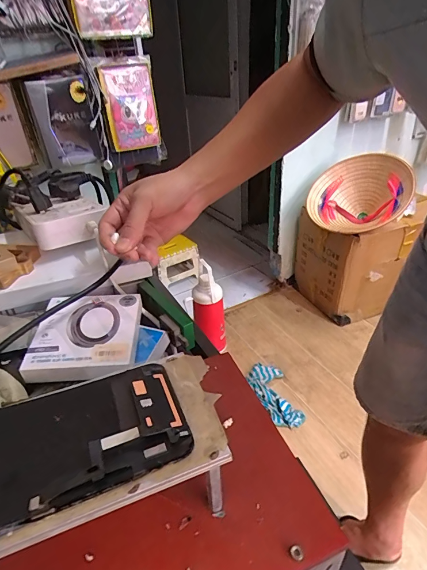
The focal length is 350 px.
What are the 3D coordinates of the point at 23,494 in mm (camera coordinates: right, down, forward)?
(-85, 94, 157)

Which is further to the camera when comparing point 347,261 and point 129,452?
point 347,261

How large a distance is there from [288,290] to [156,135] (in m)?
1.099

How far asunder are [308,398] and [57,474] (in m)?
1.257

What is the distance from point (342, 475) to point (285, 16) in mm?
1534

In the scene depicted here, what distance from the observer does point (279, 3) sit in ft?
4.020

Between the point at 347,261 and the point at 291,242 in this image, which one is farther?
the point at 291,242

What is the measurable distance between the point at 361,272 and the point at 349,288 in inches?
3.30

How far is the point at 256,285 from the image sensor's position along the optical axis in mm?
1965

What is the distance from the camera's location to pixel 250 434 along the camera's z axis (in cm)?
23.9

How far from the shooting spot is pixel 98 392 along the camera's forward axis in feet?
0.684

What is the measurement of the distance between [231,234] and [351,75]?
2.018 meters

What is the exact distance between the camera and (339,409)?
49.36 inches

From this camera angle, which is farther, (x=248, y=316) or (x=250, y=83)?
(x=250, y=83)

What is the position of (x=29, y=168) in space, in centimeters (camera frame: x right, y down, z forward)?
(-54.2, -34.2, 102.7)

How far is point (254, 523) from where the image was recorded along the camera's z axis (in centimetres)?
19.6

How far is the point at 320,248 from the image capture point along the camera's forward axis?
1.584 m

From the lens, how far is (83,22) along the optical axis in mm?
837

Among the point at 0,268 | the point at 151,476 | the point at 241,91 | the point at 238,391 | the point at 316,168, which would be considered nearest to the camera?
the point at 151,476

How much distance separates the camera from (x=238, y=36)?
6.175 ft

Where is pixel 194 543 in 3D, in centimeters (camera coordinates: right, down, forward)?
(-1.0, 14.0, 19.0)

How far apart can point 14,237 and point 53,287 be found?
0.626 ft

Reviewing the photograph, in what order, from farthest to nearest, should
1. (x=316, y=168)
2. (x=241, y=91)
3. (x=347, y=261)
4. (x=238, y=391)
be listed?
1. (x=241, y=91)
2. (x=316, y=168)
3. (x=347, y=261)
4. (x=238, y=391)
